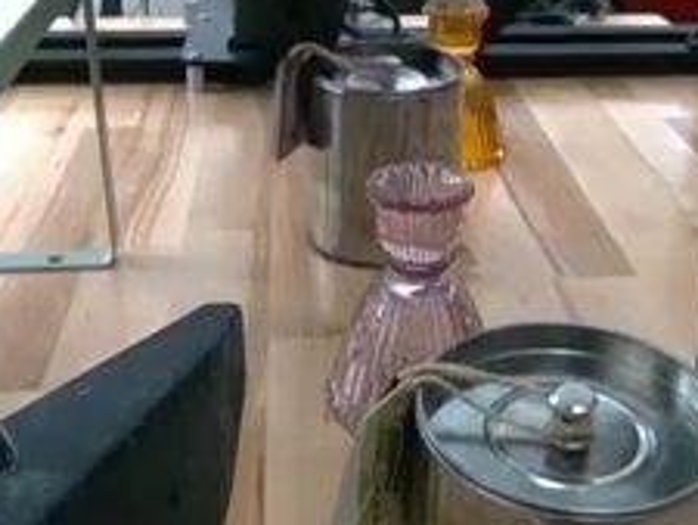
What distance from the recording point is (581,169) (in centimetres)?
61.6

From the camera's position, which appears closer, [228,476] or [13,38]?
[228,476]

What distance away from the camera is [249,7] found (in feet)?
2.428

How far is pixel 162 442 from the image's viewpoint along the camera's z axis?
3.29 inches

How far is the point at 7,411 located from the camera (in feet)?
1.351

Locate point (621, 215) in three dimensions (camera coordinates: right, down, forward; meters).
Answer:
(0.156, -0.027, 0.562)

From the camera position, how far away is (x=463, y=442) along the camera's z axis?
0.811ft

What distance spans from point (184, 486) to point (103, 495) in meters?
0.016

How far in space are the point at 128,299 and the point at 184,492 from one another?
1.331 feet

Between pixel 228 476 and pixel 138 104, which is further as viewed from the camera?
pixel 138 104

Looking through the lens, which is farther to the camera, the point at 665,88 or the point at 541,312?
the point at 665,88

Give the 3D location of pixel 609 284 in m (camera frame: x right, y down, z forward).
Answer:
(0.130, 0.011, 0.495)

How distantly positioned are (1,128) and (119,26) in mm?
185

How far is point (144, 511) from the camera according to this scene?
0.081 metres

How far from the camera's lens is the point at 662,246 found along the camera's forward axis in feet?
1.731

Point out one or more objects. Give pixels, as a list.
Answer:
- table (200, 287)

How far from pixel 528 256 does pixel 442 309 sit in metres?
0.147

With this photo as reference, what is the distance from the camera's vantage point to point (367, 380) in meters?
0.393
